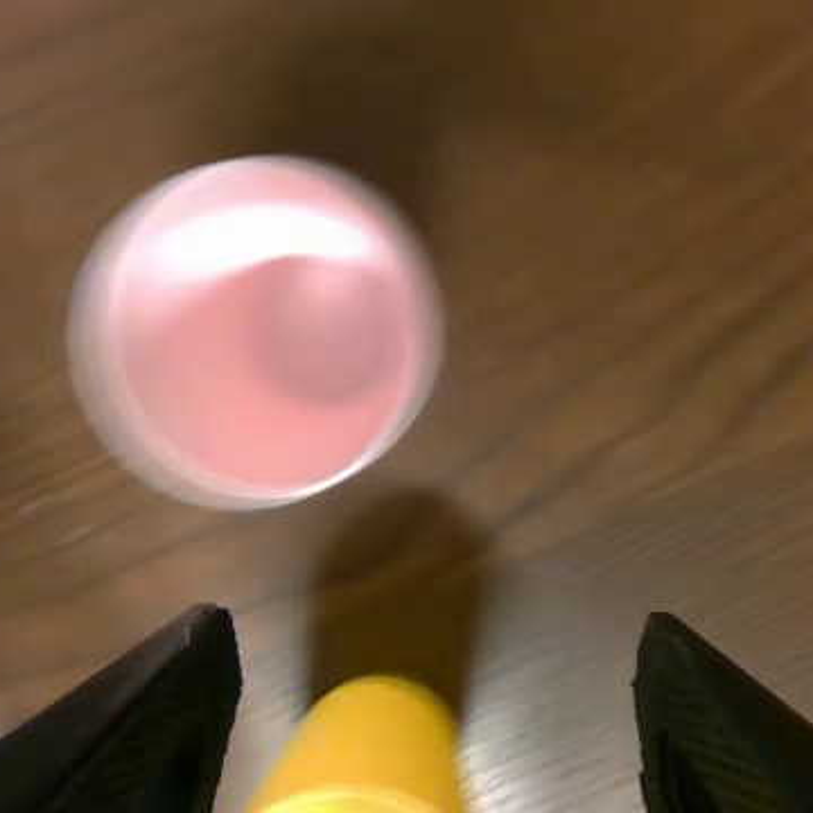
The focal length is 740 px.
Operator: How close are the fingertips to the yellow cup, distance-wise in centimeters?
Robot: 11.3
